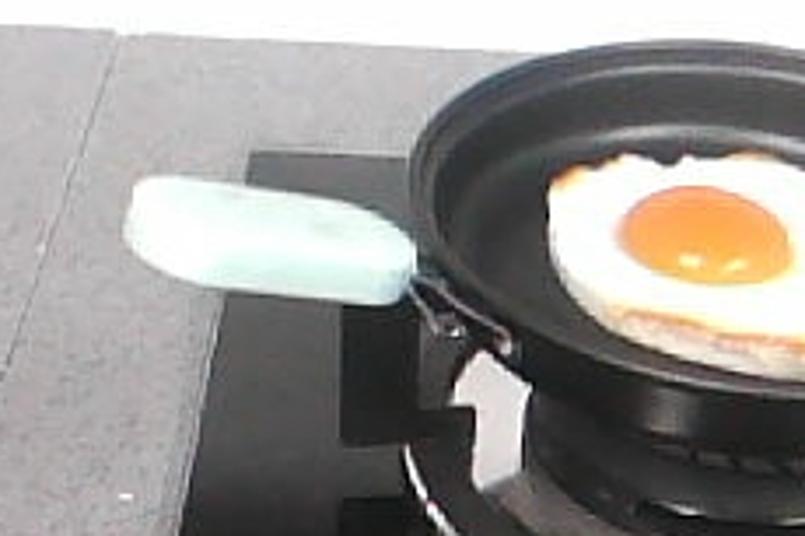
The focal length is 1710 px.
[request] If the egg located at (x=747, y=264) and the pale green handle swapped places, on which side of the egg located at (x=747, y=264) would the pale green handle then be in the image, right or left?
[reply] right
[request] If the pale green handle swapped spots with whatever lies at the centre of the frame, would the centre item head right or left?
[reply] left
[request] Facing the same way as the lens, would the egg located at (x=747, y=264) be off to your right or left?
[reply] right
